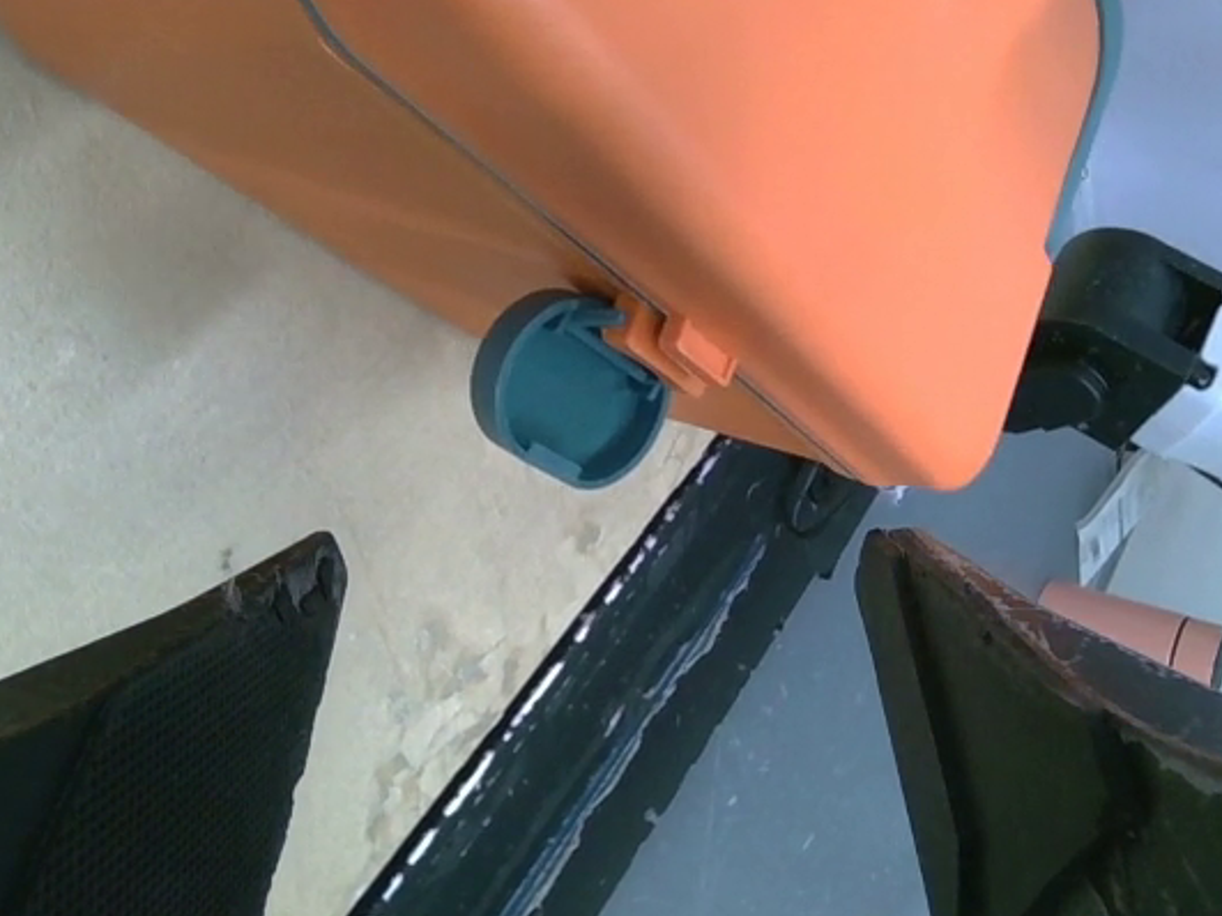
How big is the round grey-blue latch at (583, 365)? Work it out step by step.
True span ≈ 3.5 cm
Opposite edges: (526, 462), (616, 312)
Span in pixels = sqrt((616 - 526)^2 + (462 - 312)^2) = 175 px
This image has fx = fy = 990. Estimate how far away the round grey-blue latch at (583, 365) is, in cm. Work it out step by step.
Distance from the camera = focal length * true span / span in pixels = 990 * 3.5 / 175 = 19.8 cm
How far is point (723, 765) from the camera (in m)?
0.47
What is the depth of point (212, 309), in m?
0.25
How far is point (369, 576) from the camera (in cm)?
30.0
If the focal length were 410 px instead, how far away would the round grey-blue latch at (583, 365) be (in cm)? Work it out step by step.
Distance from the camera = focal length * true span / span in pixels = 410 * 3.5 / 175 = 8.2 cm
